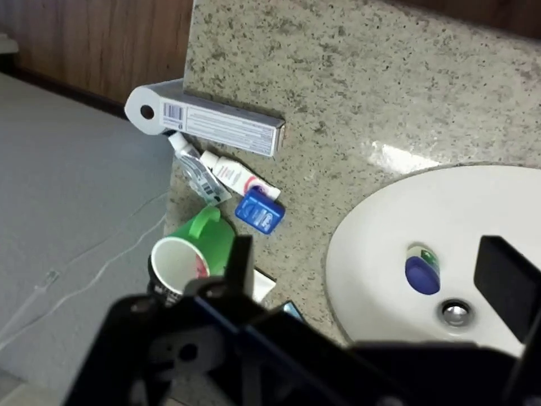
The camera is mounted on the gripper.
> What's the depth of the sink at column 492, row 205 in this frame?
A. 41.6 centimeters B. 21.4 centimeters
A. 41.6 centimeters
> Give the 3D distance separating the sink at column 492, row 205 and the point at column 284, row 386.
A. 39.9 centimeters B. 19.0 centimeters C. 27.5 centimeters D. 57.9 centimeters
A. 39.9 centimeters
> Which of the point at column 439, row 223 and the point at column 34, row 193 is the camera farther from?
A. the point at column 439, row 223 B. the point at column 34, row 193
B. the point at column 34, row 193
